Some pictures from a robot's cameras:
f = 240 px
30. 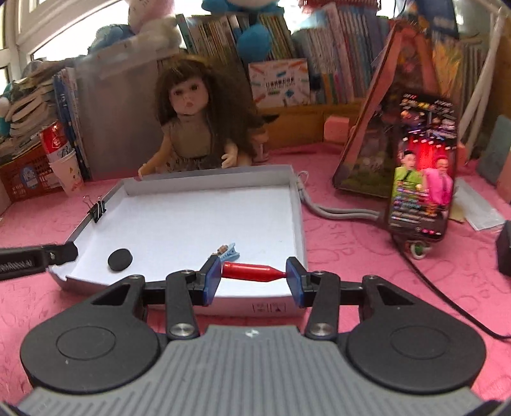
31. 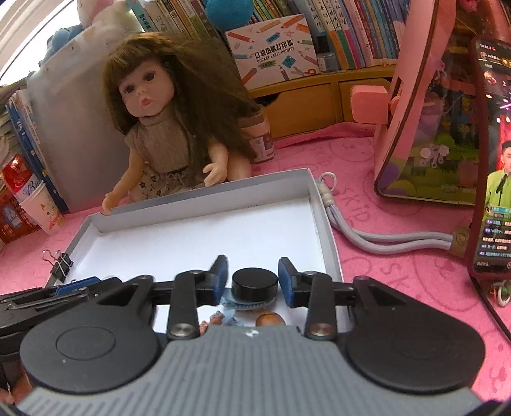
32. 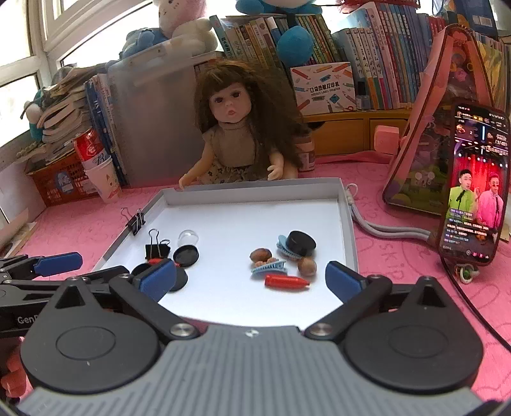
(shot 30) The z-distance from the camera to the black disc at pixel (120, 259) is 10 inches.
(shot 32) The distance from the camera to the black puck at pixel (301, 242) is 10 inches.
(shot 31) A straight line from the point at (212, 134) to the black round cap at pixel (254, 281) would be 7 inches long.
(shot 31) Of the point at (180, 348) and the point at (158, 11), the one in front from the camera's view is the point at (180, 348).
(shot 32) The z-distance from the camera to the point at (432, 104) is 8 inches.
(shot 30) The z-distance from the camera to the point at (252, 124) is 16 inches.
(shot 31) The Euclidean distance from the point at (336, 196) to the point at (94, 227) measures 13 inches.
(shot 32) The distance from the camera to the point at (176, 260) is 11 inches.
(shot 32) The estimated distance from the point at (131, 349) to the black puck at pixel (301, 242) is 9 inches.
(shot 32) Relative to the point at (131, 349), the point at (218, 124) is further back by 14 inches.
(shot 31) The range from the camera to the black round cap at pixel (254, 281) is 6 inches.
